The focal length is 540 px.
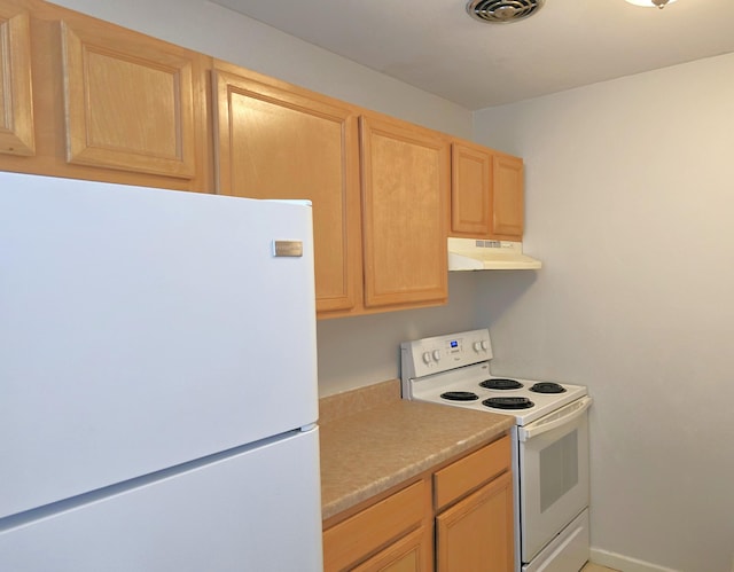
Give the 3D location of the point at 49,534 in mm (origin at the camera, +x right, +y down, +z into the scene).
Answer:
(-423, 332, 725)

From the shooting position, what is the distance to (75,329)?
752 millimetres

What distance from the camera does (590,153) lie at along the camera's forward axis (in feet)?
8.94

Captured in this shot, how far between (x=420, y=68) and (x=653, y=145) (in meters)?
1.15

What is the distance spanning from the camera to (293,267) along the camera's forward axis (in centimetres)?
106

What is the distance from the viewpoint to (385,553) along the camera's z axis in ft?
5.41

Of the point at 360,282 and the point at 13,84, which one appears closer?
the point at 13,84

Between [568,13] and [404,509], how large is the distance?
1.78m

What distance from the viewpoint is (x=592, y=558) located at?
2.75 metres

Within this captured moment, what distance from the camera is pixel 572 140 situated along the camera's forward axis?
2773 millimetres

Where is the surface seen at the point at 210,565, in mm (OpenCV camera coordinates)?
(-262, 468, 909)

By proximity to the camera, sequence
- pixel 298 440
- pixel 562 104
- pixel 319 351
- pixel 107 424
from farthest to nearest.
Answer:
pixel 562 104
pixel 319 351
pixel 298 440
pixel 107 424

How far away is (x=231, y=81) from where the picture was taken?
1489mm

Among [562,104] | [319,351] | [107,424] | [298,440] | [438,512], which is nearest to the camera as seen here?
[107,424]

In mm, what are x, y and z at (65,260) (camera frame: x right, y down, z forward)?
(-413, -35, 745)

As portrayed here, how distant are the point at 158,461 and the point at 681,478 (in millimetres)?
2526

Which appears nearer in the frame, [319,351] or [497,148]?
[319,351]

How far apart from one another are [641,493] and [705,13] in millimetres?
2097

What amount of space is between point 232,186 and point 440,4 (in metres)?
0.99

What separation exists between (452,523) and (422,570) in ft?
0.63

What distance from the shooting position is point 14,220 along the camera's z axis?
27.5 inches

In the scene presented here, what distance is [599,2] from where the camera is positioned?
184 centimetres

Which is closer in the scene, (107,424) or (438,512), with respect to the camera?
(107,424)
